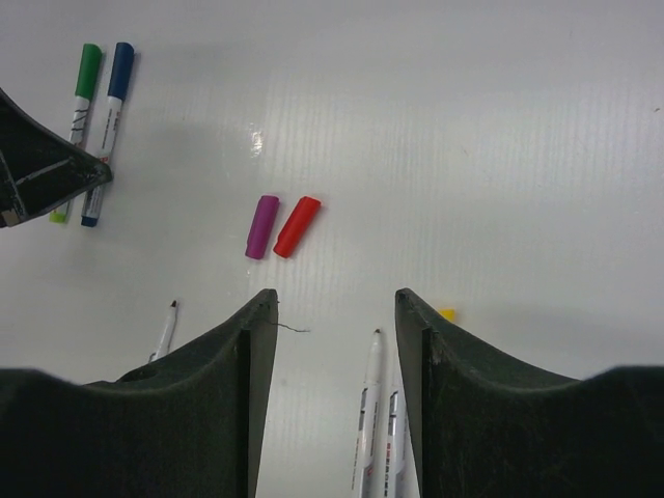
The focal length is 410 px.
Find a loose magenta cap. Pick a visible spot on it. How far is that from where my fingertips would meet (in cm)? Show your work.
Where the fingertips would meet: at (335, 297), depth ≈ 15.0 cm
Loose magenta cap: at (261, 226), depth ≈ 25.9 cm
Ahead = object depth - fingertip depth = 25.9 - 15.0 = 10.9 cm
Right of the fingertips ≈ -4.8 cm
Down from the fingertips ≈ -3.3 cm
Distance = √(ahead² + right² + down²) = √(10.9² + (-4.8)² + (-3.3)²) = 12.4 cm
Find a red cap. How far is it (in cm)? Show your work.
Pixel: (297, 225)
Opposite edges: (278, 255), (313, 198)
Size in pixels = √((313 - 278)² + (255 - 198)²) = 67 px
Real size ≈ 4.2 cm
Distance = focal length · real size / size in pixels = 410 · 4.2 / 67 = 25.7 cm
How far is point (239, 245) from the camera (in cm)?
27.1
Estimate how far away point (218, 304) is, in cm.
27.2
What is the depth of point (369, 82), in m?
0.25
